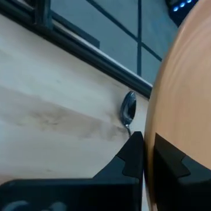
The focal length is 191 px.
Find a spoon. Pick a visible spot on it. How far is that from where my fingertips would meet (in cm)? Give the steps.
Where the fingertips would meet: pixel (145, 141), depth ~ 11.0 cm
Spoon: pixel (127, 109), depth ~ 36.3 cm
Forward = object depth - fingertip depth = 36.3 - 11.0 = 25.3 cm
Right of the fingertips ~ -0.9 cm
Down from the fingertips ~ -1.5 cm
Straight-line distance = sqrt(forward**2 + right**2 + down**2) = sqrt(25.3**2 + (-0.9)**2 + (-1.5)**2) = 25.4 cm
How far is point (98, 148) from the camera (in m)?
0.310
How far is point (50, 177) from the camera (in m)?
0.243
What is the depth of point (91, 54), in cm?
33.8
